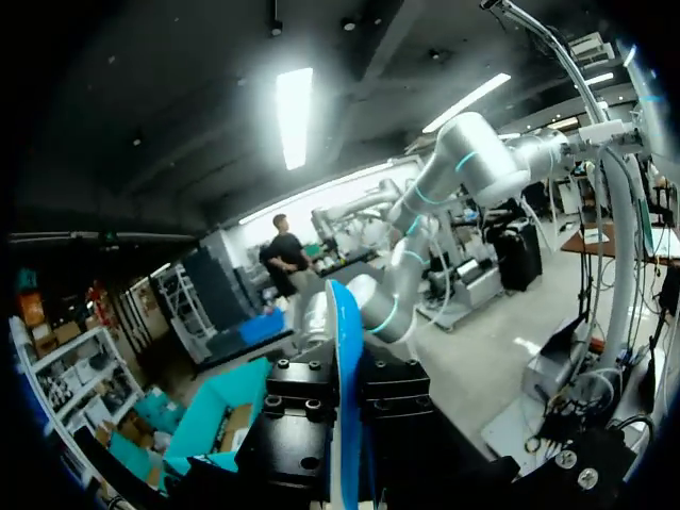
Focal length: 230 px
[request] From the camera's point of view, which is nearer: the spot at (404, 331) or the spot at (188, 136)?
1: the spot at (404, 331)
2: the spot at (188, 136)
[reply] 1
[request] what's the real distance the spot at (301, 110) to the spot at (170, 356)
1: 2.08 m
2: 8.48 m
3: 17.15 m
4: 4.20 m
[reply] 4
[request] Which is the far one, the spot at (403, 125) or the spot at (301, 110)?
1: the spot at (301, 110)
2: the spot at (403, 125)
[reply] 2
